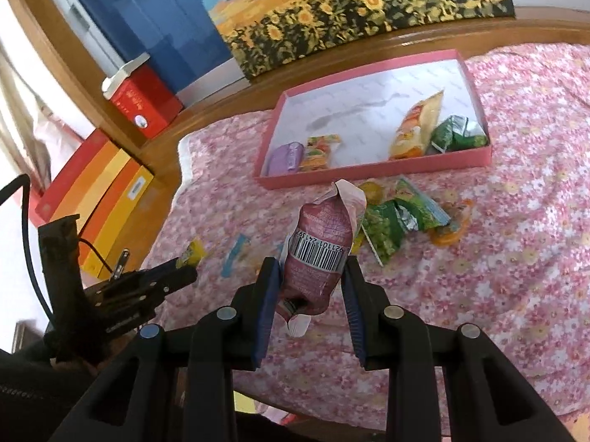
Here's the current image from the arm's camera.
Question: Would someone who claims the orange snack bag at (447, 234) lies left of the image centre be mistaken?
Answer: Yes.

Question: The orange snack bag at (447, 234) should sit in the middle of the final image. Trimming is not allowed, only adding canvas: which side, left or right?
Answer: Right.

